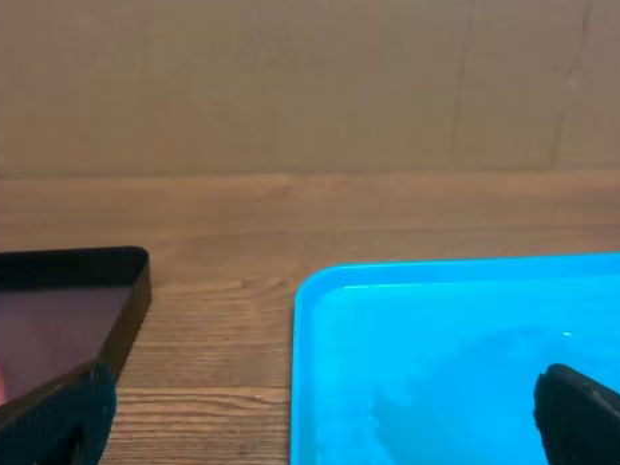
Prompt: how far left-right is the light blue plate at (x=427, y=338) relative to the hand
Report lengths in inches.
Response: Right: 3.0 in.

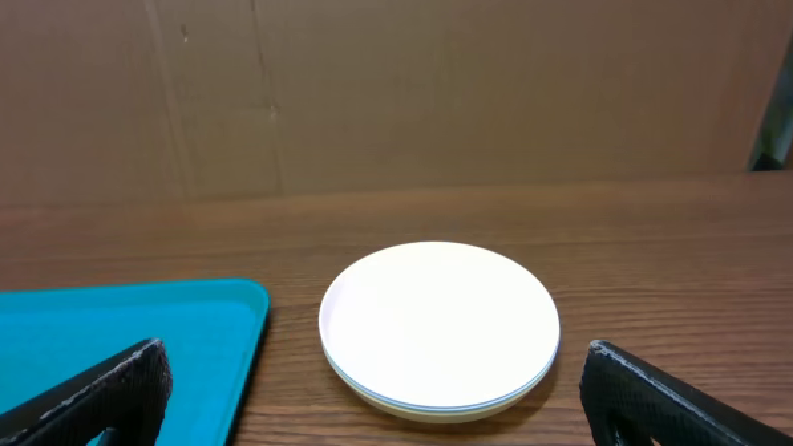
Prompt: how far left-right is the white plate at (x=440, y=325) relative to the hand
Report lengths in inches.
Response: Right: 2.1 in.

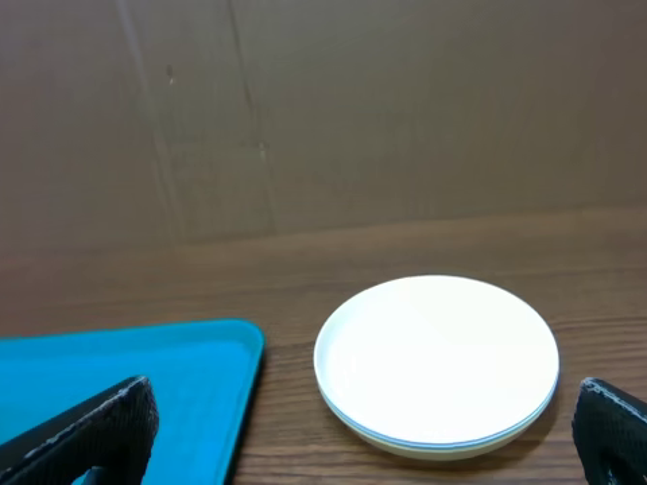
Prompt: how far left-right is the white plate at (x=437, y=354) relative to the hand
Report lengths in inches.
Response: Right: 2.3 in.

